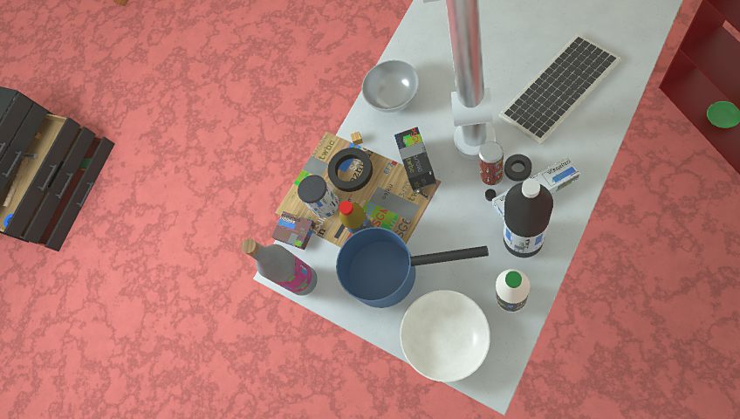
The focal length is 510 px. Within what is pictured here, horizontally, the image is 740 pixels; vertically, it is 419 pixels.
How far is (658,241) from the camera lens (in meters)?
1.885

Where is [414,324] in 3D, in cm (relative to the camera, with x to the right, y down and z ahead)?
(9.9, 25.7, 114.2)

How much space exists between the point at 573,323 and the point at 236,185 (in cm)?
156.5

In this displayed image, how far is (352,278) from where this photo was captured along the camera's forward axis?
122.7 centimetres

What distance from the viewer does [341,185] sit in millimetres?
1300

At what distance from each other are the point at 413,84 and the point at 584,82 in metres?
0.425

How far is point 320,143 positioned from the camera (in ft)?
4.552

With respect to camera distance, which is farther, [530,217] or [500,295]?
[500,295]

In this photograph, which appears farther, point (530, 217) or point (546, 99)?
point (546, 99)

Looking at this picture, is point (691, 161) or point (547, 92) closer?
point (547, 92)

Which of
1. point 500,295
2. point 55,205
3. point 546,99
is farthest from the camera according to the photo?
point 55,205

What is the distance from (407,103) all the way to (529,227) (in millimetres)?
505

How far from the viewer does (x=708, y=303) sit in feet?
5.828

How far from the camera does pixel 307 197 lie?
1212 millimetres

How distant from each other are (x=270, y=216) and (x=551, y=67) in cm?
141.4

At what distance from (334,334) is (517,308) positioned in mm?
1106

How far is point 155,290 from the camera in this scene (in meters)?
2.304

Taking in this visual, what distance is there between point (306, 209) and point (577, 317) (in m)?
1.133

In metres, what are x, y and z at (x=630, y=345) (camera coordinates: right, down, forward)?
(0.913, 0.476, 1.786)

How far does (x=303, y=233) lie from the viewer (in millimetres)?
1275

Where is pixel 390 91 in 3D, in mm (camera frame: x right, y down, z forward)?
(56, -323, 1390)

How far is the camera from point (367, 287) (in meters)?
1.210

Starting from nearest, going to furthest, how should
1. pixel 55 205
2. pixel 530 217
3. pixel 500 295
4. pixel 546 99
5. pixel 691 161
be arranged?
pixel 530 217 < pixel 500 295 < pixel 546 99 < pixel 691 161 < pixel 55 205
